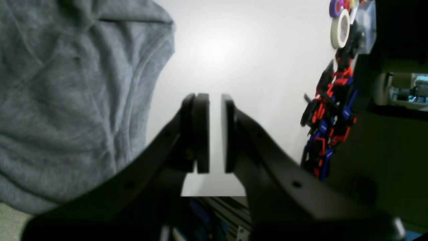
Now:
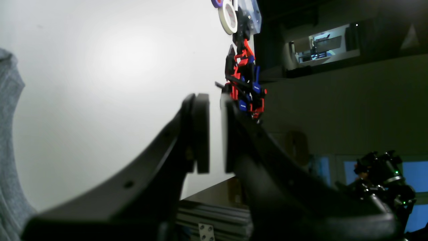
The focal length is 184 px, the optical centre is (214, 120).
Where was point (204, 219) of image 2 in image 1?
[244, 222]
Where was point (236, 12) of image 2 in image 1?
[350, 25]
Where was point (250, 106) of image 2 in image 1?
[331, 130]
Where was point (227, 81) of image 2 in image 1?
[316, 96]
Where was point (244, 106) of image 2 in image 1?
[325, 128]
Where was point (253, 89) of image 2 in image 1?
[343, 114]
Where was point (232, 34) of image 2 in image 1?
[337, 48]
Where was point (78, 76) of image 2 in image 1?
[203, 54]
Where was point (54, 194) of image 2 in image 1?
hidden
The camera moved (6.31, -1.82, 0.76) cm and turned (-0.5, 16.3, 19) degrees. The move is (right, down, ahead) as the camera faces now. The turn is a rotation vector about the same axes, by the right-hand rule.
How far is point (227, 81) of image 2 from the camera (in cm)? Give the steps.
Same point in image 1: (316, 96)
Lens distortion: small
Corrected for the turn = (316, 96) rotated by (0.5, -16.3, -19) degrees = (245, 76)
Shift in x = 245 - 227 = 18 px
Pixels from centre = 245 - 214 = 31 px
Depth = (focal length * move right - pixels from centre * move ahead) / shift = (184 * 6.31 - 31 * 0.76) / 18 = (1161.04 - 23.56) / 18 = 1137.48 / 18 = 63.2 cm
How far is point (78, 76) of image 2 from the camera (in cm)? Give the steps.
Same point in image 1: (203, 54)
Lens distortion: small
Corrected for the turn = (203, 54) rotated by (0.5, -16.3, -19) degrees = (125, 64)
Shift in x = 125 - 78 = 47 px
Pixels from centre = 125 - 214 = -89 px
Depth = (focal length * move right - pixels from centre * move ahead) / shift = (184 * 6.31 - (-89) * 0.76) / 47 = (1161.04 - (-67.64)) / 47 = 1228.68 / 47 = 26.1 cm
